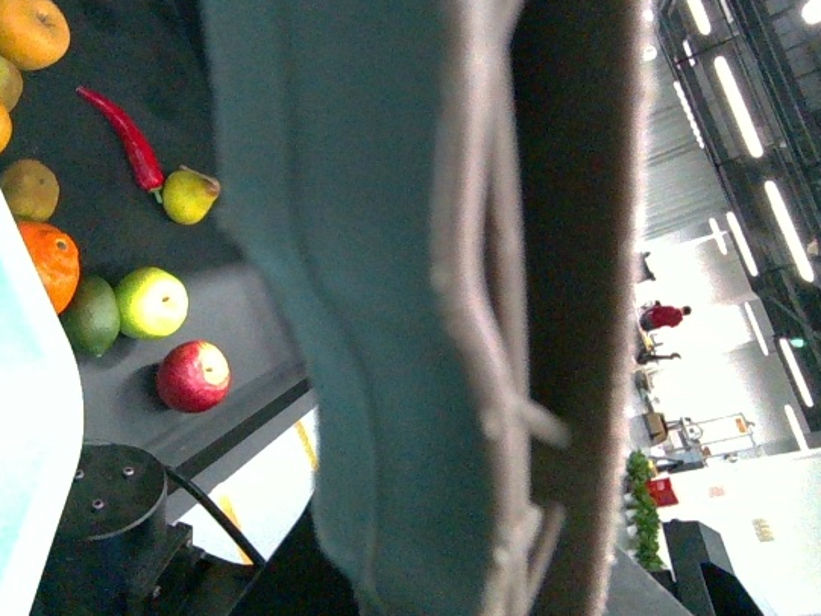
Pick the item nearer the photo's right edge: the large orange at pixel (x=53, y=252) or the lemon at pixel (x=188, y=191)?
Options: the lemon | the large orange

the lemon

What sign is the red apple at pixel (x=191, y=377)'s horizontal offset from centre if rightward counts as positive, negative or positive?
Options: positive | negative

negative

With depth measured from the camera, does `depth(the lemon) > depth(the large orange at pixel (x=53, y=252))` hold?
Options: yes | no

yes

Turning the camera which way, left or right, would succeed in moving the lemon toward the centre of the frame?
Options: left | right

left

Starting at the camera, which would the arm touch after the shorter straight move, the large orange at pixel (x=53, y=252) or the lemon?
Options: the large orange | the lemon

the large orange

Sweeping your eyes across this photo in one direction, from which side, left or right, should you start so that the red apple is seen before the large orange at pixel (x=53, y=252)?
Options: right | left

right

